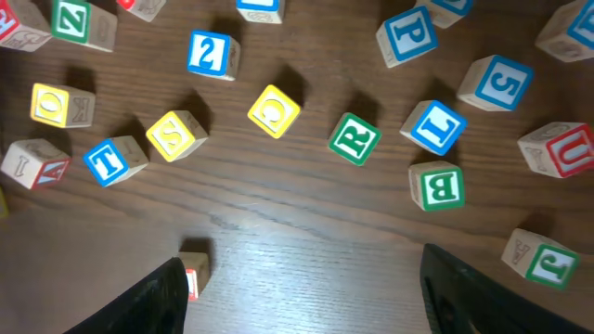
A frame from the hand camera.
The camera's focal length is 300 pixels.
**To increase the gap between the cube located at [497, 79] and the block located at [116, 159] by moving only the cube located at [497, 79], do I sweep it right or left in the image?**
Right.

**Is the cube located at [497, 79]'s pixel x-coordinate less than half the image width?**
No.

